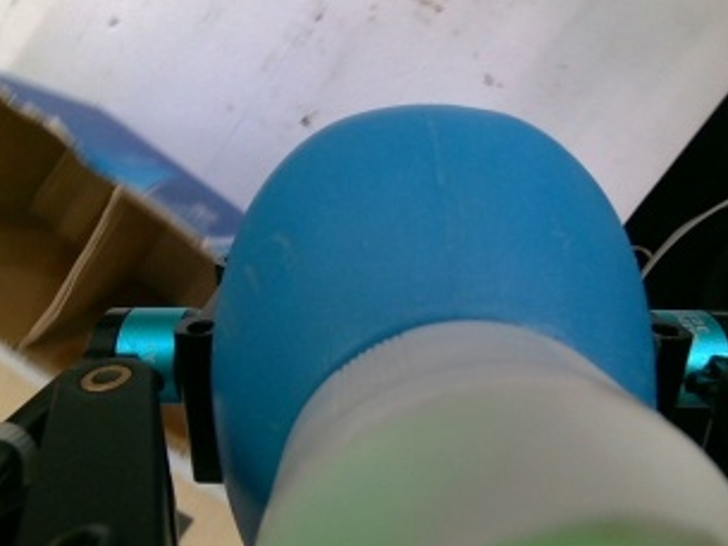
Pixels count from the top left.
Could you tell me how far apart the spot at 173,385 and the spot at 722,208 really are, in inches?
It's about 22.2in.

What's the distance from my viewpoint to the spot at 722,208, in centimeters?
Estimated at 50.2cm.

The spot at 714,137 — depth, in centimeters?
Its depth is about 48.3cm.

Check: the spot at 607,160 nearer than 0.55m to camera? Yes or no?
yes

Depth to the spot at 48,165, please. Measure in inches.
That's 14.7in.

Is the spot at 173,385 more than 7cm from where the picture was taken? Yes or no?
yes

